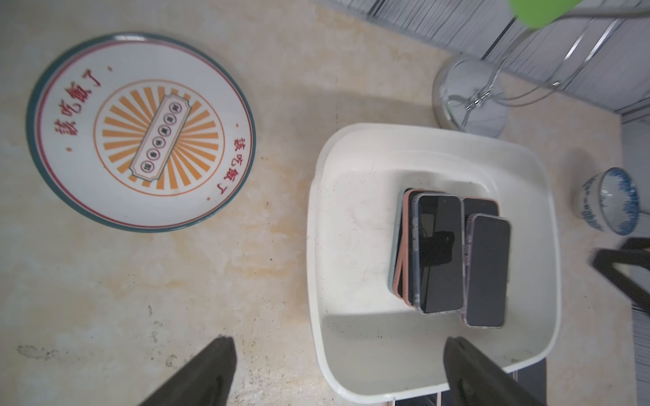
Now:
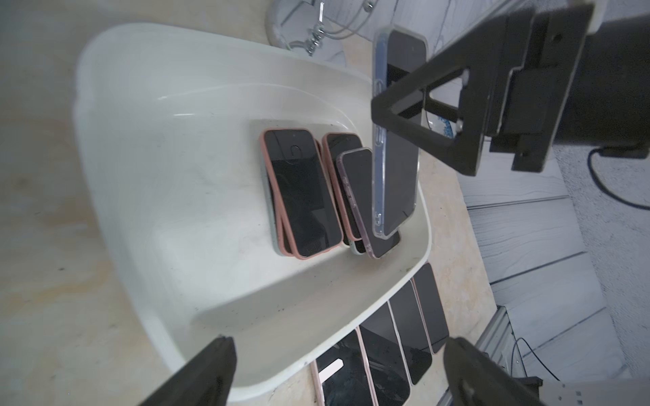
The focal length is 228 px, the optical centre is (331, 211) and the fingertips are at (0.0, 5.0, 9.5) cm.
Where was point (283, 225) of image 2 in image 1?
[401, 271]
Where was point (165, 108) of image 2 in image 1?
[345, 166]
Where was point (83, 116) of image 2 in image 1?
[314, 189]
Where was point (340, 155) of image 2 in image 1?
[474, 215]
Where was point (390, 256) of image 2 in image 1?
[496, 334]
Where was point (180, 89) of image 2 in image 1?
[359, 154]
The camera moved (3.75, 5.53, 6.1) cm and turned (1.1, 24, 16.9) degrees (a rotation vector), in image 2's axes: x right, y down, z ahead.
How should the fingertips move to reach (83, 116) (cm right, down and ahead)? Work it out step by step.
Match in image 1: (314, 189)
Lens distortion: small
Without the rotation = (314, 189) rotated by (-1.1, -24, -16.9) degrees = (204, 213)
Shift in x = 204 - 83 = 121 px
Pixels from centre = 204 - 331 = -127 px
Depth = (focal length * move right - pixels from centre * move ahead) / shift = (228 * 3.75 - (-127) * 6.1) / 121 = (855 - (-774.7)) / 121 = 1629.7 / 121 = 13.5 cm
Right of the camera: about -14.7 cm
Down from the camera: about -5.4 cm
Offset = (right, down, depth) - fingertips = (-14.7, -5.4, 13.5) - (0.0, 5.0, 9.5) = (-14.7, -10.4, 4.0) cm
Is that point where the fingertips would close? no
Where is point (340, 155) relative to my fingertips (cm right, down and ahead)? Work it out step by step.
Match in image 1: (474, 215)
Lens distortion: small, but non-square pixels can throw off triangulation
Depth by eye: about 30.9 cm
Right of the camera: about 1.3 cm
Down from the camera: about -7.2 cm
Offset = (right, down, depth) - fingertips = (1.3, -7.2, 30.9) - (0.0, 5.0, 9.5) = (1.3, -12.2, 21.4) cm
Is that point where the fingertips would close? no
